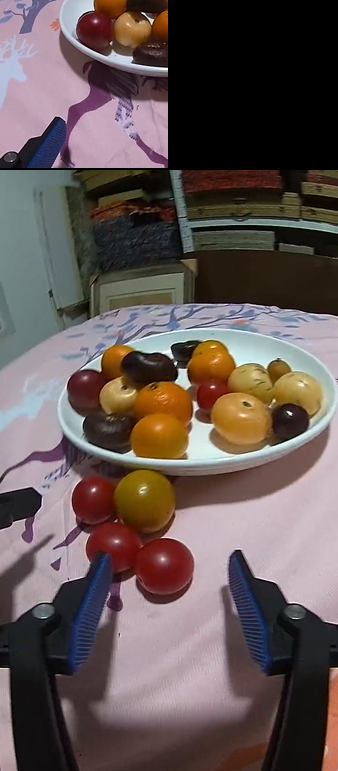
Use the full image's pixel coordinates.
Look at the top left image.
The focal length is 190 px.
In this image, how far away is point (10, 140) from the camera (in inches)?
6.44

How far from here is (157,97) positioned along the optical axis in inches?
6.29

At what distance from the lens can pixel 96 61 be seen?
0.199 metres

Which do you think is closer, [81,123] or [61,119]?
[61,119]

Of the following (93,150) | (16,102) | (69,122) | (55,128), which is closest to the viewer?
(55,128)

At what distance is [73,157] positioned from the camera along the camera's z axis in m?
0.145

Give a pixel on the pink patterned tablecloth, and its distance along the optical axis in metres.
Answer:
(16,82), 0.209 metres

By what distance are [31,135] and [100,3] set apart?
0.149m

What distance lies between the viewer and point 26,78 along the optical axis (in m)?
0.212

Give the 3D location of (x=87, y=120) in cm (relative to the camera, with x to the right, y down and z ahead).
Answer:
(0.3, 3.3, 16.4)

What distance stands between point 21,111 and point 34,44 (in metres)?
0.107

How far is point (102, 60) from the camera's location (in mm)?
157

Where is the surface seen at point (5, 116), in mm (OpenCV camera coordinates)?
(-85, 35, 181)

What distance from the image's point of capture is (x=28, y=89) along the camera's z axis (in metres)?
0.200

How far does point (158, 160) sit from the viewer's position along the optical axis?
12.7cm

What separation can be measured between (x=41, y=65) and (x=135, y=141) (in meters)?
0.140

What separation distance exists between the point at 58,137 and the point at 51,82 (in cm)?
9.9

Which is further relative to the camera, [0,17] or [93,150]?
[0,17]
